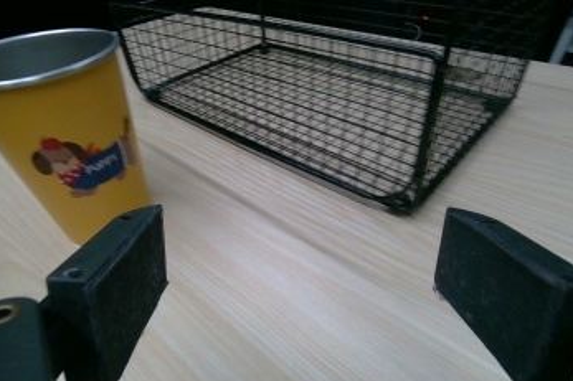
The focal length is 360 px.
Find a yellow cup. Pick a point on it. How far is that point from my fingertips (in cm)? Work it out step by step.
Where the fingertips would meet: pixel (293, 218), depth: about 11.2 cm
Yellow cup: pixel (35, 83), depth: about 15.3 cm
Ahead = object depth - fingertip depth = 15.3 - 11.2 = 4.1 cm
Right of the fingertips: about -10.8 cm
Down from the fingertips: about -5.6 cm
Distance = sqrt(ahead^2 + right^2 + down^2) = sqrt(4.1^2 + (-10.8)^2 + (-5.6)^2) = 12.8 cm
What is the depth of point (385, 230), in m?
0.226
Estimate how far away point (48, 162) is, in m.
0.181
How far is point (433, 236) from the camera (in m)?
0.219
